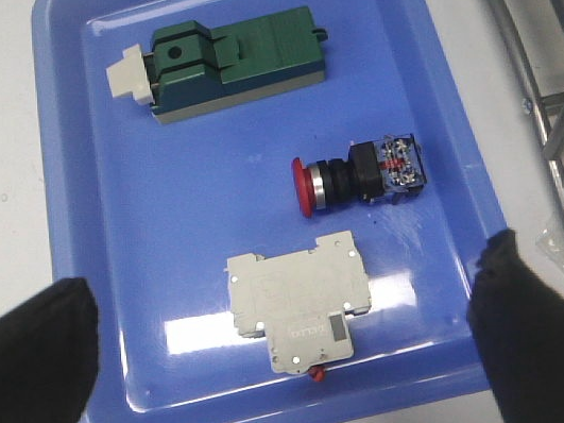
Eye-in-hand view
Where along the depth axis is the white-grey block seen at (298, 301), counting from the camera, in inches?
Estimated at 11.1 inches.

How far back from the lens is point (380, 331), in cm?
The camera is 30.8 centimetres from point (380, 331).

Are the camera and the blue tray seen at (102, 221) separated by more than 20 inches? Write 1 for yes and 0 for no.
0

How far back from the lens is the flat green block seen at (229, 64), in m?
Looks like 0.327 metres.

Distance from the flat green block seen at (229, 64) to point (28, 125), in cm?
Somewhere around 15.8 centimetres.

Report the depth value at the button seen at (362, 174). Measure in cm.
It's 30.4 centimetres away.

